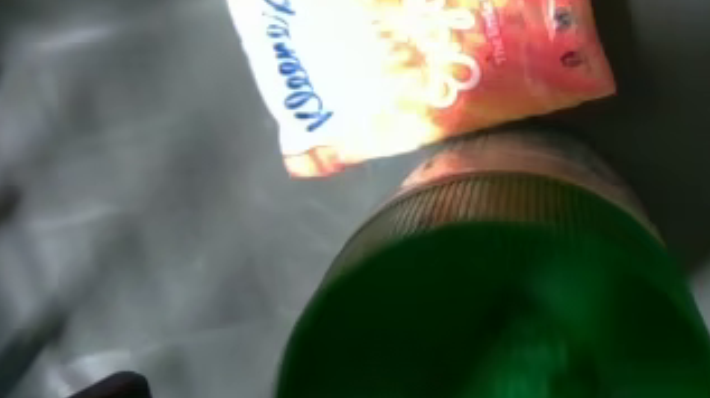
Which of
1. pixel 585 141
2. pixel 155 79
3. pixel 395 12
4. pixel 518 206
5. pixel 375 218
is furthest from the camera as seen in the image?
pixel 155 79

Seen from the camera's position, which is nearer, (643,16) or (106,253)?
(643,16)

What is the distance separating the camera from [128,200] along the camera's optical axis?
0.20 m

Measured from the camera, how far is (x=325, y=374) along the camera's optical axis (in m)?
0.11

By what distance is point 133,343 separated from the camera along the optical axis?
0.696 ft

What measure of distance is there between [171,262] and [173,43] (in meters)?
0.06

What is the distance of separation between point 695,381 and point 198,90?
13.6 centimetres

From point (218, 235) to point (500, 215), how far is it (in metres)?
0.12

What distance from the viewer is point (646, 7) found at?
15.7 cm

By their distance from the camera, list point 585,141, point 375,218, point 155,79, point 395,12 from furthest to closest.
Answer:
point 155,79 > point 585,141 > point 395,12 > point 375,218

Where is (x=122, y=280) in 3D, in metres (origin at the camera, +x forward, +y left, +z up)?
(0.207, 0.060, -0.021)

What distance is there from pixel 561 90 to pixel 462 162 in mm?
31

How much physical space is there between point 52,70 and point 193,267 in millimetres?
60

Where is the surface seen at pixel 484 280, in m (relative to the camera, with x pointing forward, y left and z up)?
(0.099, -0.018, -0.011)

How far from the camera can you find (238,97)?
18.6 cm

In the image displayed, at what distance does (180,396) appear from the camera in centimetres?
21.3

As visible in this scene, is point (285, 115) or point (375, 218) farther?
point (285, 115)

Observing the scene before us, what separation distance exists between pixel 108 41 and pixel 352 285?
0.12 metres

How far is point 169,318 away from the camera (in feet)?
0.68

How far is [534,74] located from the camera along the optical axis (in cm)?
14.5

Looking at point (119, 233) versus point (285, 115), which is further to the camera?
point (119, 233)

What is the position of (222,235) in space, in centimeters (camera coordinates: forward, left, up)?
(19.8, 3.3, -0.9)

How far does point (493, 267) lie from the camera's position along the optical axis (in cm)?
9.8
